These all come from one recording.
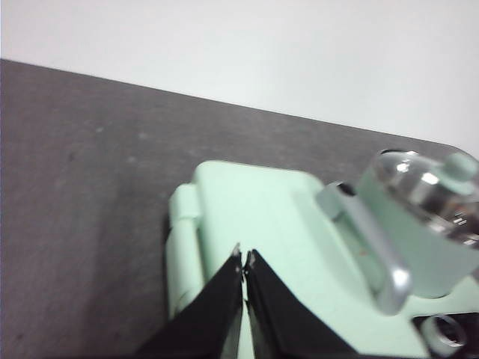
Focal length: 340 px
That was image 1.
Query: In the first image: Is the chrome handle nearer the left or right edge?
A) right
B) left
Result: A
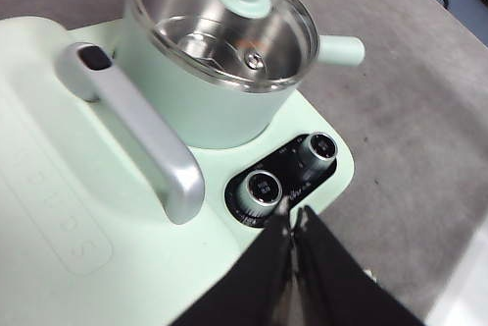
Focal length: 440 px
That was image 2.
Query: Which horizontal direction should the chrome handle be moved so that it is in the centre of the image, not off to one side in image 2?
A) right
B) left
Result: A
